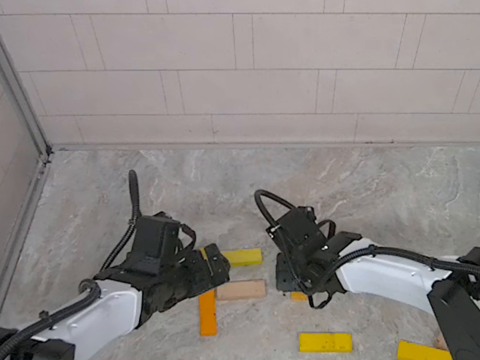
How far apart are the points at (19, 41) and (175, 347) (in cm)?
66.1
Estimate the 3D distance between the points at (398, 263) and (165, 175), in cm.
67.9
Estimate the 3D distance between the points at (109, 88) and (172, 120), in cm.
15.4
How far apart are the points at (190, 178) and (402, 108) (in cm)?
49.5
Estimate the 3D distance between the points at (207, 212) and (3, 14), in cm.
53.3
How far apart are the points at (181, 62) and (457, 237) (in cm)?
65.9
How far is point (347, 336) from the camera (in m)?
0.928
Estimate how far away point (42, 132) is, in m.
1.205
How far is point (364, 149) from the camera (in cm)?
123.3
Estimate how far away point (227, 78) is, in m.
1.124
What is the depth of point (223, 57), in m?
1.084
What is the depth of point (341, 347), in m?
0.915
